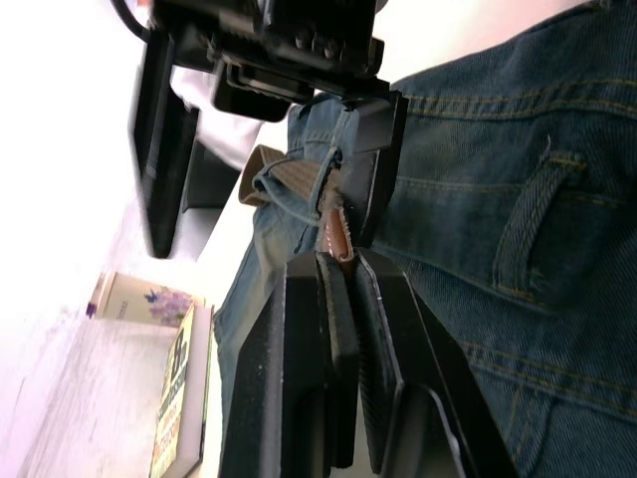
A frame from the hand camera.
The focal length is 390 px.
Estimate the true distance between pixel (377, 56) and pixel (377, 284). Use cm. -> The distance is about 10.3 centimetres.
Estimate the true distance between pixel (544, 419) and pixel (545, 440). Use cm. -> The distance is about 0.7 centimetres.
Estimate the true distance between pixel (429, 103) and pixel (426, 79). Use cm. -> The distance is about 2.1 centimetres.
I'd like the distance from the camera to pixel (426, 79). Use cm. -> 26.5 centimetres, roughly.
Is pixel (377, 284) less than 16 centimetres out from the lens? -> yep
